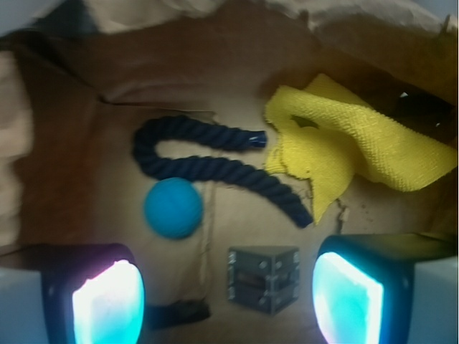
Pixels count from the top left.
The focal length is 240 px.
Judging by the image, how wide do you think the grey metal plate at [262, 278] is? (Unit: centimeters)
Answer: 7
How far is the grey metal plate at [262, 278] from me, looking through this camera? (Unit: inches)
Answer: 8
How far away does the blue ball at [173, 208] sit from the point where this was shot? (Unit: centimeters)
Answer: 19
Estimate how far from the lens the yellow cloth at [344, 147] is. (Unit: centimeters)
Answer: 20
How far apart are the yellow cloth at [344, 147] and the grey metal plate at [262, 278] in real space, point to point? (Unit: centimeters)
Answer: 13
